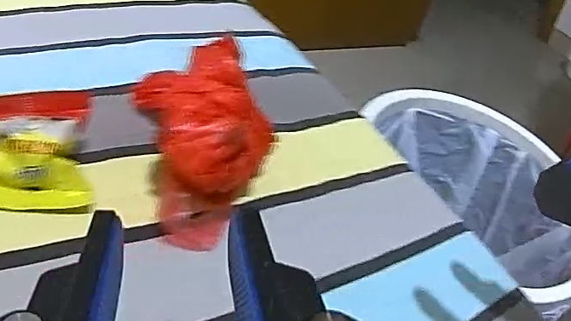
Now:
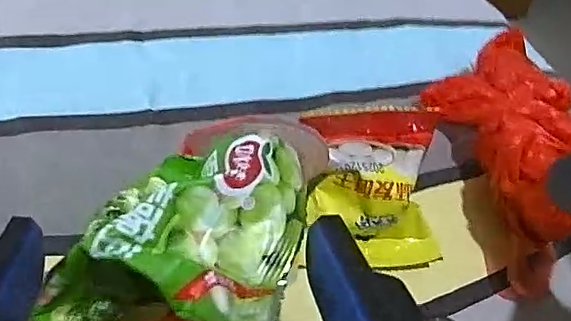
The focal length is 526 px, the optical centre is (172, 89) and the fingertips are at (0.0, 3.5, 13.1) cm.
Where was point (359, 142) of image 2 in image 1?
[23, 117]
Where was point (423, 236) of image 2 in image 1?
[84, 189]
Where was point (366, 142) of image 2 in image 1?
[29, 116]
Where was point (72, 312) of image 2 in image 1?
out of view
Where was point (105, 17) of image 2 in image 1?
out of view
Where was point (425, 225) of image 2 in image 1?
[85, 180]
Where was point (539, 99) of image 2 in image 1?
[209, 78]
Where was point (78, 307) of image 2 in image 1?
out of view
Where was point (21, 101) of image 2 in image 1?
out of view
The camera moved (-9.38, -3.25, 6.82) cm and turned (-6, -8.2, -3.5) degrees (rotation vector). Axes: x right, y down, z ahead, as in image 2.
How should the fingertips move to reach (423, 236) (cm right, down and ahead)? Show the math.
Same point in image 1: (84, 189)
Lens distortion: too large to triangulate
Estimated depth ~ 16.2 cm
Right of the camera ~ 8.7 cm
Down from the camera ~ 5.1 cm
From the fingertips = (right, down, depth) - fingertips = (8.7, 5.1, 16.2) - (0.0, 3.5, 13.1) = (8.7, 1.6, 3.1) cm
Would closing now pinch that exact spot? no
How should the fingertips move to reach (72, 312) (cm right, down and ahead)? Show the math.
Same point in image 1: out of view, so can't triangulate
Estimated depth ~ 11.4 cm
Right of the camera ~ -2.3 cm
Down from the camera ~ 5.2 cm
From the fingertips = (right, down, depth) - fingertips = (-2.3, 5.2, 11.4) - (0.0, 3.5, 13.1) = (-2.3, 1.7, -1.7) cm
Would closing now pinch that exact spot? maybe
